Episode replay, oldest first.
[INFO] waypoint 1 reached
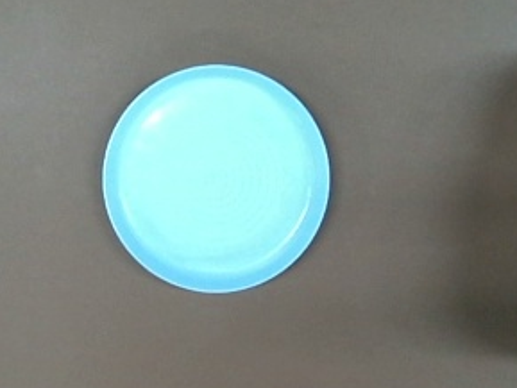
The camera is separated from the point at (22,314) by 593 mm.
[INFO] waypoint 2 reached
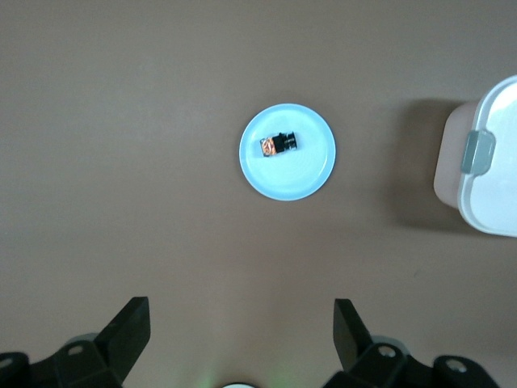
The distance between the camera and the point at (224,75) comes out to 603 mm.
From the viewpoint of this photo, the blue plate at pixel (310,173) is 620 mm away.
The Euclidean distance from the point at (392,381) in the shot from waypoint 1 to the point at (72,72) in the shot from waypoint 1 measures 382 mm.
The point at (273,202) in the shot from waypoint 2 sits 641 mm from the camera.
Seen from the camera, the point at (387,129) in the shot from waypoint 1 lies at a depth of 588 mm.
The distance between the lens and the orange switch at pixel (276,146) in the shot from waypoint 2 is 590 mm.
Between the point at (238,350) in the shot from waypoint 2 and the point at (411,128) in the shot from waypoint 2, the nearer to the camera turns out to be the point at (411,128) in the shot from waypoint 2.
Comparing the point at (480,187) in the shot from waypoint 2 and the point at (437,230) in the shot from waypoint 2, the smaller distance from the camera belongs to the point at (480,187) in the shot from waypoint 2.
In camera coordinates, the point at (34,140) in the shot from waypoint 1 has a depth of 579 mm.
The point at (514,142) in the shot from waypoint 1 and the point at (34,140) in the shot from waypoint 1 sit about 397 mm from each other.
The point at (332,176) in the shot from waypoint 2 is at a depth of 628 mm.
